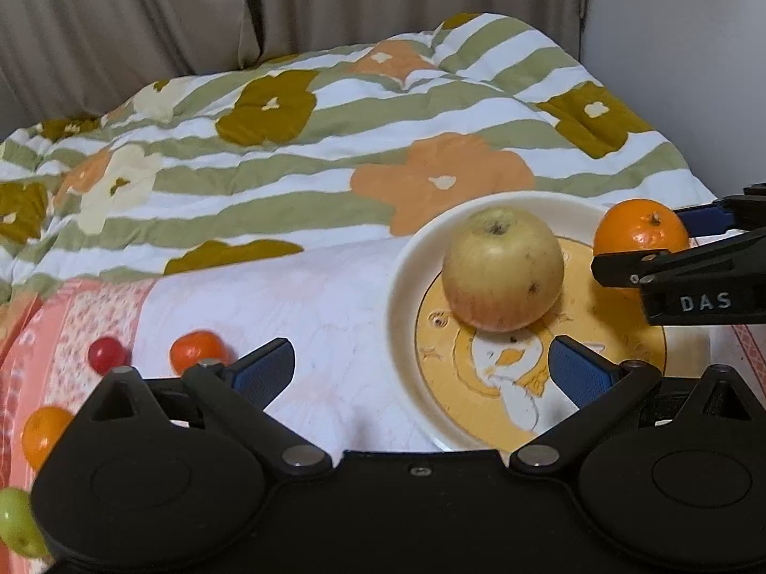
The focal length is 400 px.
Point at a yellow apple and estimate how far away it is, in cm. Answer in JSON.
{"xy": [503, 268], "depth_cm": 20.0}
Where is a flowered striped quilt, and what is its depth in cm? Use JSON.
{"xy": [321, 158], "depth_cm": 68.4}
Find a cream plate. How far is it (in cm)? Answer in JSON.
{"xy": [422, 254], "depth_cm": 25.3}
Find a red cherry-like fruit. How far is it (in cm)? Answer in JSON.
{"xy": [106, 353], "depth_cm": 21.6}
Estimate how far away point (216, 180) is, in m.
0.675
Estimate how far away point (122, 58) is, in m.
0.915
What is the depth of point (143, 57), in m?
0.928
